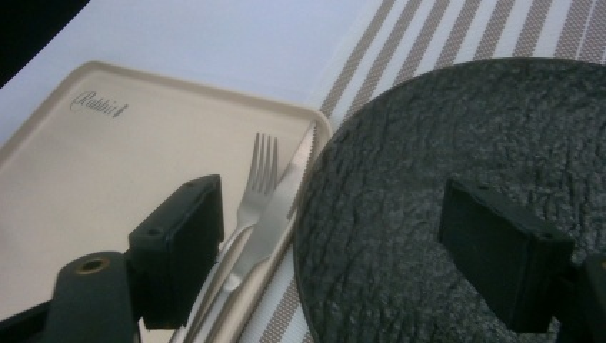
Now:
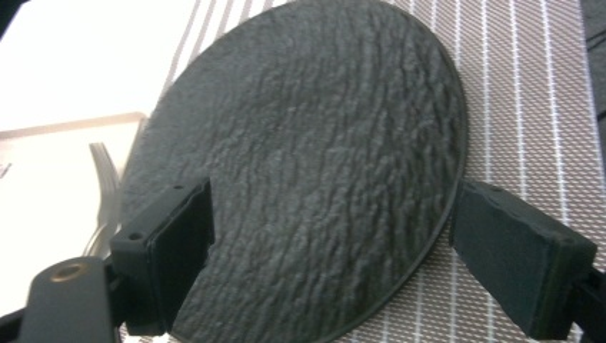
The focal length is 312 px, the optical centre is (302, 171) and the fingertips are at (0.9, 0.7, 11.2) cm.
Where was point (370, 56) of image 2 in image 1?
out of view
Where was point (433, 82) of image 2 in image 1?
out of view
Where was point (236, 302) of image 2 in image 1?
out of view
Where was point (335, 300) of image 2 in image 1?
out of view
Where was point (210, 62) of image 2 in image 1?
[426, 90]
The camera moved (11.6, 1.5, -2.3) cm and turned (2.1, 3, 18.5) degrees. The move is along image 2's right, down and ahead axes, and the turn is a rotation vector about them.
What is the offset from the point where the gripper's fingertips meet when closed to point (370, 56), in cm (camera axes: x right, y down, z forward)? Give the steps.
Match in image 1: out of view, so can't triangulate
Depth by eye ~ 17.1 cm
Right of the camera = (x - centre x) * depth / focal length = (370 - 302) * 17.1 / 312 = 3.7 cm
Down from the camera = (y - centre y) * depth / focal length = (56 - 171) * 17.1 / 312 = -6.3 cm
From the fingertips = (right, down, depth) - fingertips = (3.7, -6.3, 17.1) - (0.9, 0.7, 11.2) = (2.8, -7.0, 5.9) cm
Between the fingers? no
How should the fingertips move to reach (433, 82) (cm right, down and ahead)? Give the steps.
Match in image 1: out of view, so can't triangulate
Depth by eye ~ 14.3 cm
Right of the camera = (x - centre x) * depth / focal length = (433 - 302) * 14.3 / 312 = 6.0 cm
Down from the camera = (y - centre y) * depth / focal length = (82 - 171) * 14.3 / 312 = -4.1 cm
From the fingertips = (right, down, depth) - fingertips = (6.0, -4.1, 14.3) - (0.9, 0.7, 11.2) = (5.1, -4.8, 3.1) cm
Between the fingers? no
